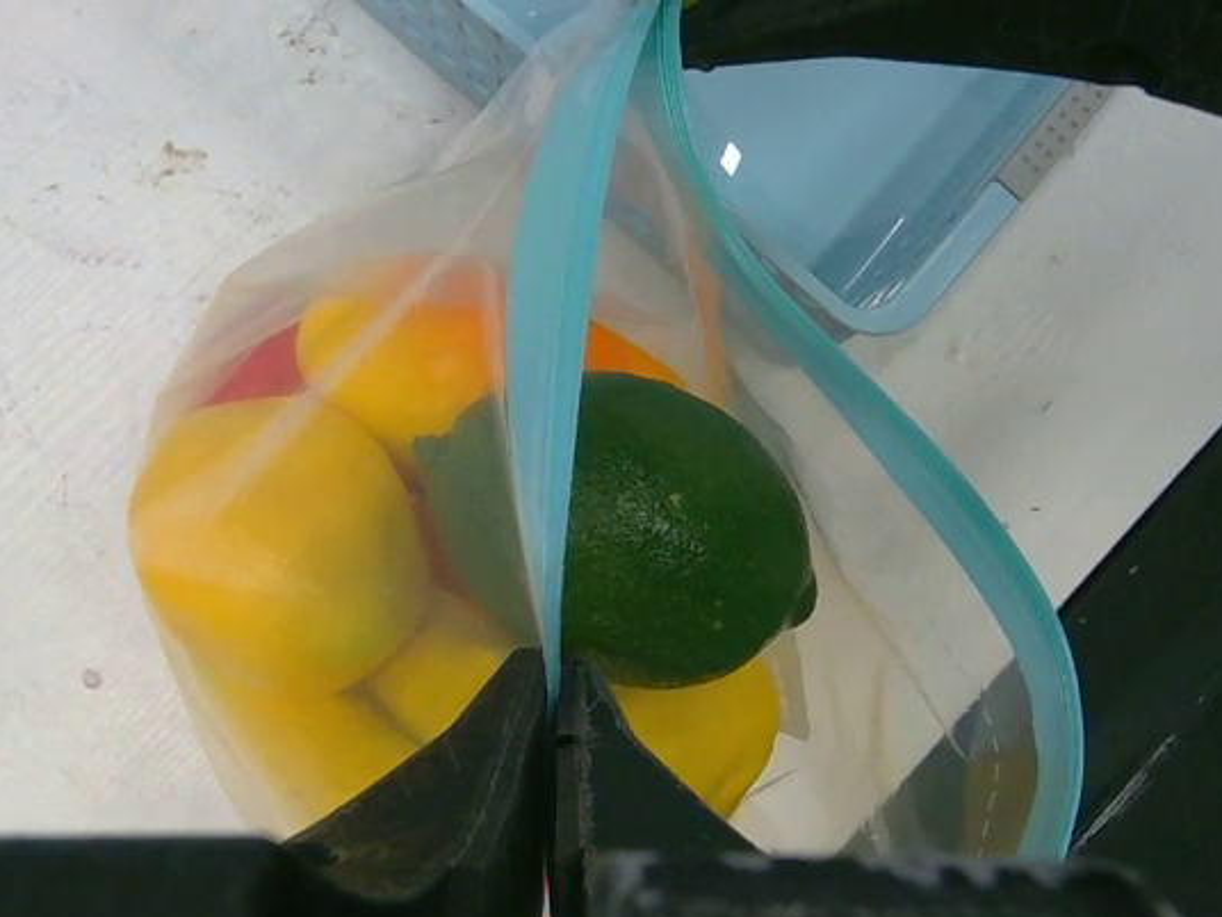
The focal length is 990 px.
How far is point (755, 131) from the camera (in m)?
0.37
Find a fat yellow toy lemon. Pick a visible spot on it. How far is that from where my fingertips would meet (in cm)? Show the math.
Where the fingertips would meet: pixel (557, 672), depth ~ 14.9 cm
Fat yellow toy lemon: pixel (272, 518), depth ~ 21.8 cm
Forward = object depth - fingertip depth = 21.8 - 14.9 = 6.9 cm
Right of the fingertips ~ -6.6 cm
Down from the fingertips ~ -2.6 cm
Total distance = sqrt(forward**2 + right**2 + down**2) = sqrt(6.9**2 + (-6.6)**2 + (-2.6)**2) = 9.9 cm
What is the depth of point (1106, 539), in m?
0.38
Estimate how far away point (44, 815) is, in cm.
34.0
